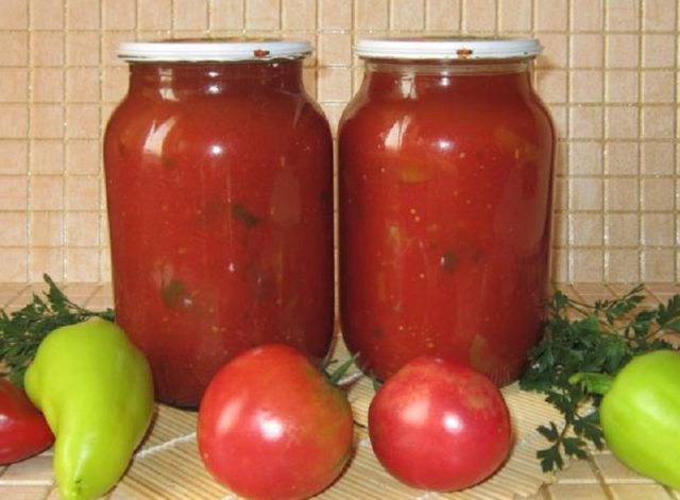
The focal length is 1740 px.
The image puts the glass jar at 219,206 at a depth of 0.792 m.
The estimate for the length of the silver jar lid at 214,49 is 0.085 m.
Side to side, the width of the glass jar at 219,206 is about 0.103 m.
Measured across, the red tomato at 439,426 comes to 0.062 m.
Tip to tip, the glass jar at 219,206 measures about 0.168 m.
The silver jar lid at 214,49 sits 0.770 m from the camera.
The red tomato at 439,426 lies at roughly 0.728 m from the camera.
